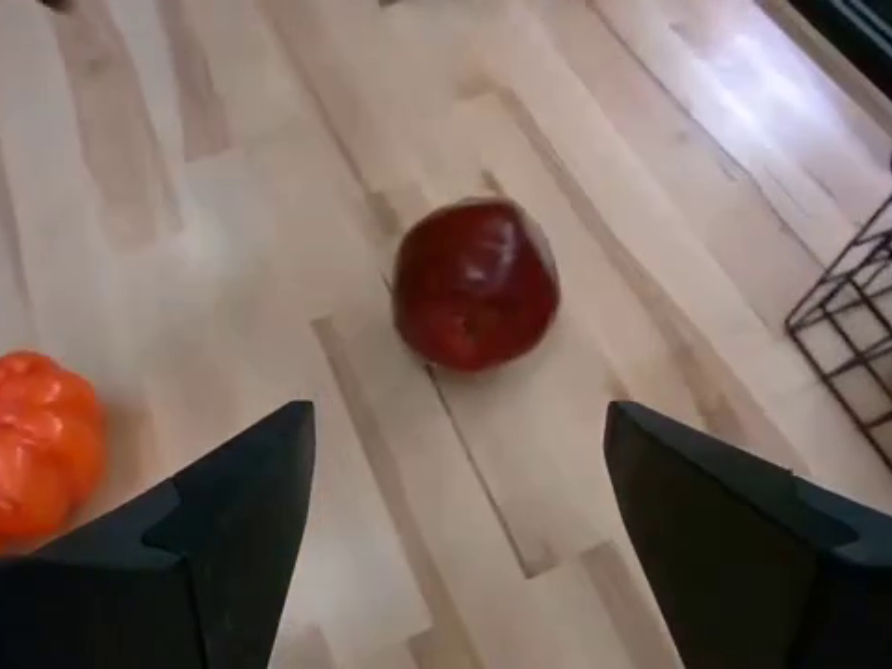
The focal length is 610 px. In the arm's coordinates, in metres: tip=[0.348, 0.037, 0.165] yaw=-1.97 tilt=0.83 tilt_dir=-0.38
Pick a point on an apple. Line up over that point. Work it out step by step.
Apple: at (472, 272)
Where the gripper would land: (451, 555)
Error right in the picture ~ 0.009 m
Error up in the picture ~ 0.100 m
Picture right, in the arm's axes = (cos(yaw), sin(yaw)) = (cos(-1.97), sin(-1.97)) = (-0.389, -0.921)
Picture up, in the arm's axes = (-sin(yaw), cos(yaw)) = (0.921, -0.389)
Move = error right * picture right + error up * picture up = 0.009 * (-0.389, -0.921) + 0.100 * (0.921, -0.389) = (0.089, -0.047) m
Target = tip + move = (0.348, 0.037) + (0.089, -0.047) = (0.437, -0.010) m
Length of the move = sqrt(0.089**2 + (-0.047)**2) = 0.101 m
Lined up to begin with (within 0.02 m)? 0.101 >= 0.02, so no
